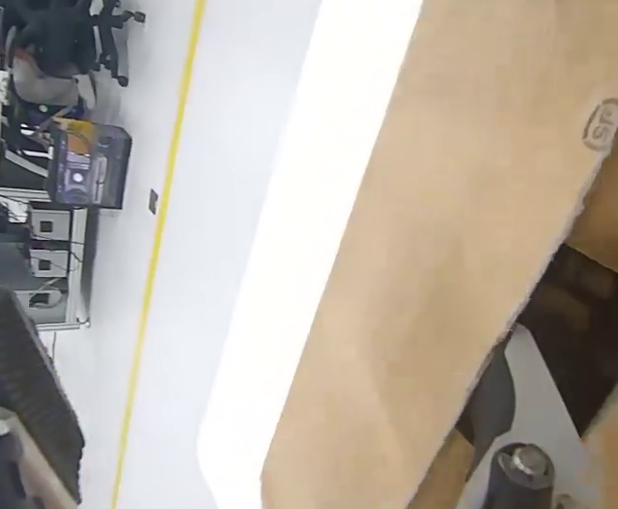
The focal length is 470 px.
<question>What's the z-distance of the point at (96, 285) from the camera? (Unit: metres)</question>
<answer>3.191 m.</answer>
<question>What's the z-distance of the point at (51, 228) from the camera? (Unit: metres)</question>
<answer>2.973 m.</answer>
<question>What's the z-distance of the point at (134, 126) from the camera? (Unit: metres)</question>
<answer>2.563 m.</answer>
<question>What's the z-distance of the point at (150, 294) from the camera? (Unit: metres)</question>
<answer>2.410 m.</answer>
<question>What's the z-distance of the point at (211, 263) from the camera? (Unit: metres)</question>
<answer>1.897 m.</answer>
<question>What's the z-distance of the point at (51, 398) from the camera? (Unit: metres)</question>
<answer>0.097 m.</answer>
